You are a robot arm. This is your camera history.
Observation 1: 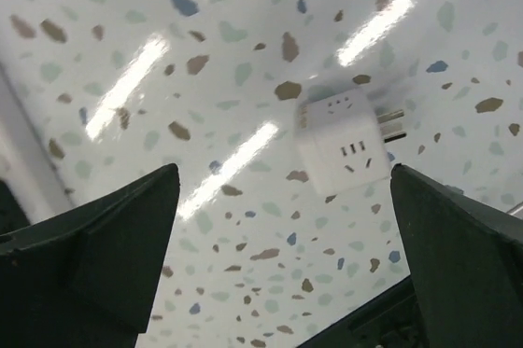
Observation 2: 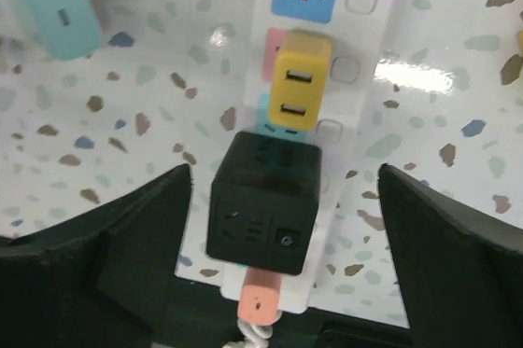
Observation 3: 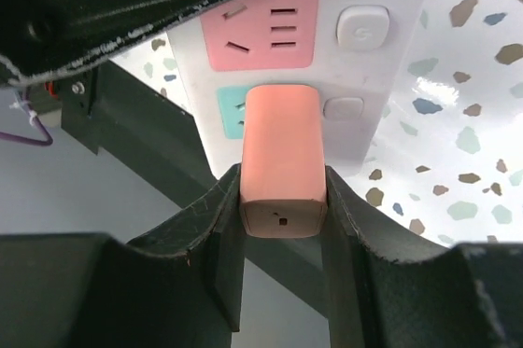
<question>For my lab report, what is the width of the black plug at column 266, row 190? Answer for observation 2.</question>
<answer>The true width of the black plug at column 266, row 190 is 2.3 in.</answer>
